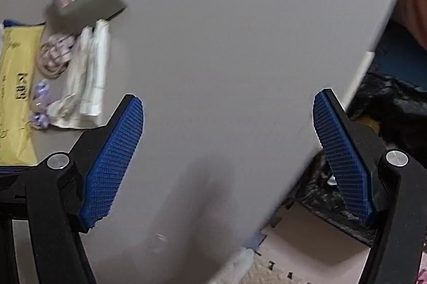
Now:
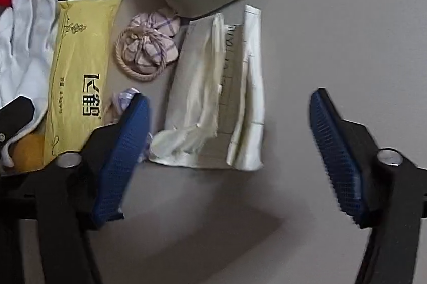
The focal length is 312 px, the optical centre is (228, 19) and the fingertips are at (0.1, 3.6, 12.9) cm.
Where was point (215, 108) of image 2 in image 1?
[81, 83]
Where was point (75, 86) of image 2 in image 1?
[12, 81]
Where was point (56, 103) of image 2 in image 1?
[0, 92]
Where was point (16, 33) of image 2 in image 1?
out of view
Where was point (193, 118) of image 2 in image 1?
[70, 91]
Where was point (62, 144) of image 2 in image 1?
[2, 120]
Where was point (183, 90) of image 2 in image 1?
[67, 77]
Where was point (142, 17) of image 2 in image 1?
[53, 36]
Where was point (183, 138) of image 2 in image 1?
[63, 103]
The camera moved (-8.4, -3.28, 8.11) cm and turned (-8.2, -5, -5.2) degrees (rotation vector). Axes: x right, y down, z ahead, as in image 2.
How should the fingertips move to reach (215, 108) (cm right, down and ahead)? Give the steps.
In image 1: (81, 83)
Lens distortion: too large to triangulate
Depth by eye: about 13.5 cm
Right of the camera: about -0.6 cm
Down from the camera: about 4.0 cm
From the fingertips = (right, down, depth) - fingertips = (-0.6, 4.0, 13.5) - (0.1, 3.6, 12.9) = (-0.7, 0.4, 0.6) cm
Is that point where the fingertips would close? yes
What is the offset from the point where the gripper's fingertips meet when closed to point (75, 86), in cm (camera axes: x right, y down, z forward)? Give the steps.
In image 1: (12, 81)
Lens distortion: too large to triangulate
Depth by eye: about 15.8 cm
Right of the camera: about -8.6 cm
Down from the camera: about 3.7 cm
From the fingertips = (right, down, depth) - fingertips = (-8.6, 3.7, 15.8) - (0.1, 3.6, 12.9) = (-8.7, 0.1, 2.9) cm
Is that point where the fingertips would close? no
